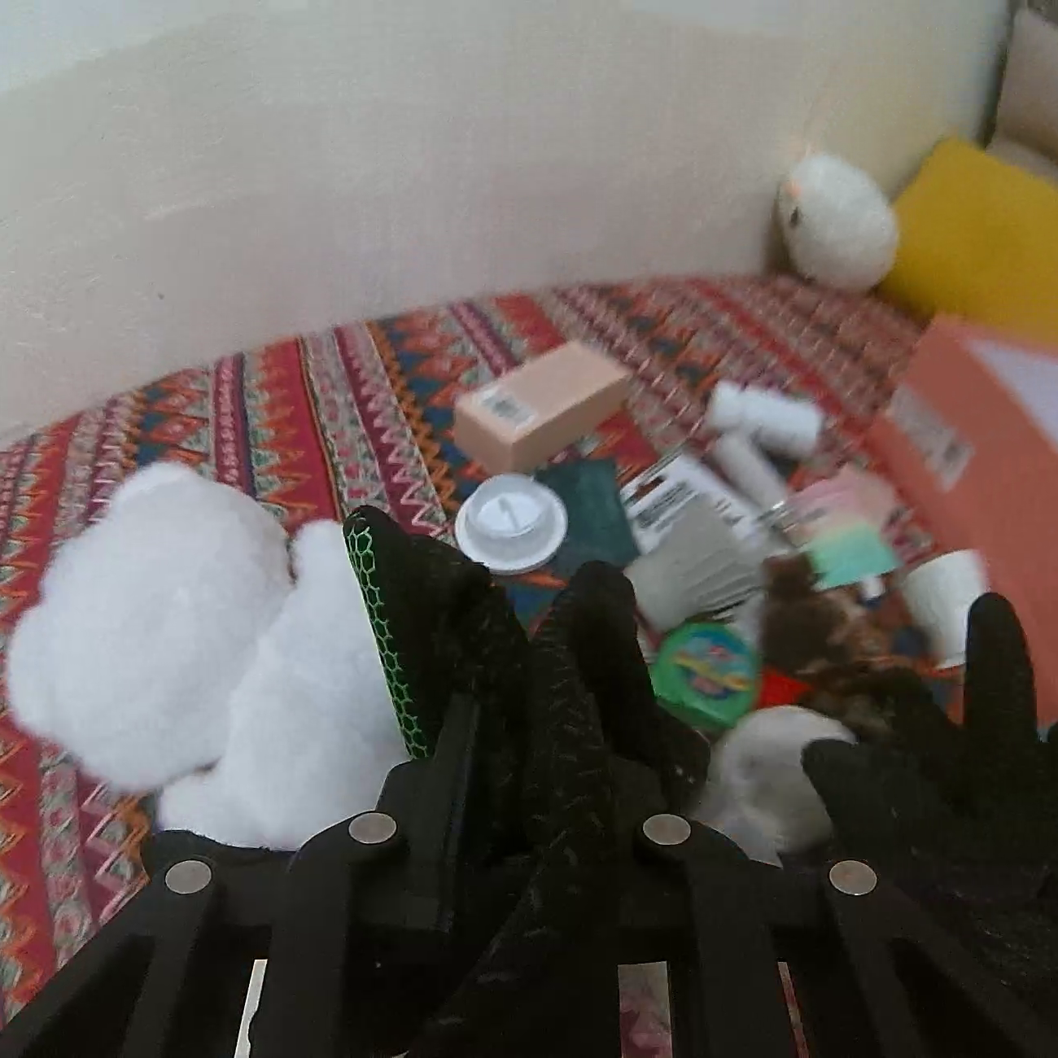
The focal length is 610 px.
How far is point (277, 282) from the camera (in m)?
0.480
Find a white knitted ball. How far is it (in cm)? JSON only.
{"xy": [838, 222], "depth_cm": 56.1}
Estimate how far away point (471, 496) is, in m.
0.330
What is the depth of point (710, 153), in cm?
54.2
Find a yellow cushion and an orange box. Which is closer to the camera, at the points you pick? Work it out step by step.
Yellow cushion: pixel (997, 247), depth ≈ 53.7 cm
Orange box: pixel (518, 420), depth ≈ 35.1 cm
Comparison: 35.1 < 53.7
Answer: orange box
